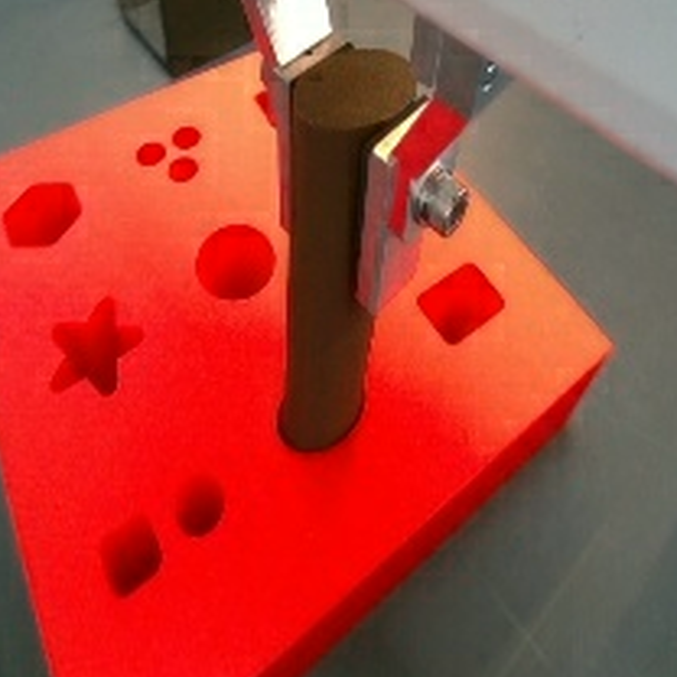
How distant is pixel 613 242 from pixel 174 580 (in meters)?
0.302

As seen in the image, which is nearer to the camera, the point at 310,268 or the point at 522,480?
the point at 310,268

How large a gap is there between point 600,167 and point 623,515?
0.203 meters

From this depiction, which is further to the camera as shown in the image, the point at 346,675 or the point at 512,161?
the point at 512,161

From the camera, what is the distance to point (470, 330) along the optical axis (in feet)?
0.844

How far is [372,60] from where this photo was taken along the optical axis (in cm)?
12.7

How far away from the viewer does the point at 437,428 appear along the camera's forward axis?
200 millimetres

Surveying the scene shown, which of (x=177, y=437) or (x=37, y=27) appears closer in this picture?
(x=177, y=437)

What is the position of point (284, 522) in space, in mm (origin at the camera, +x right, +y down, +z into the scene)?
(-19, 48, 177)

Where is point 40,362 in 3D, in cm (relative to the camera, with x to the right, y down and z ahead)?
(-11.9, 0.7, 19.7)

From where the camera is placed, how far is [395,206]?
113 millimetres

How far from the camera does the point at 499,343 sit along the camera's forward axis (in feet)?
0.728

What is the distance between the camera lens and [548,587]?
224mm

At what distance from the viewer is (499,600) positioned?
22.0 centimetres

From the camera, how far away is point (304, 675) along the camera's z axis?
19.8 centimetres

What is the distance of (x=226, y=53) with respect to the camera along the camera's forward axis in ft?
1.300

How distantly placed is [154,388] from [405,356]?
0.102m

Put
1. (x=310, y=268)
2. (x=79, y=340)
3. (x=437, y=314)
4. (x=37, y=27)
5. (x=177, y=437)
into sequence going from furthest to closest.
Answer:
1. (x=37, y=27)
2. (x=437, y=314)
3. (x=79, y=340)
4. (x=177, y=437)
5. (x=310, y=268)

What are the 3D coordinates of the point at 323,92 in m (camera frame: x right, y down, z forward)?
(-0.003, -0.043, 0.118)

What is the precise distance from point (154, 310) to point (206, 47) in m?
0.231

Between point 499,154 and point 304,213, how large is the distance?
0.276 metres

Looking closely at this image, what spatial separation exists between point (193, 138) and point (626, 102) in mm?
248

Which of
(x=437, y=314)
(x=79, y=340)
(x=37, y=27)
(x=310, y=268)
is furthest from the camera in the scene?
(x=37, y=27)
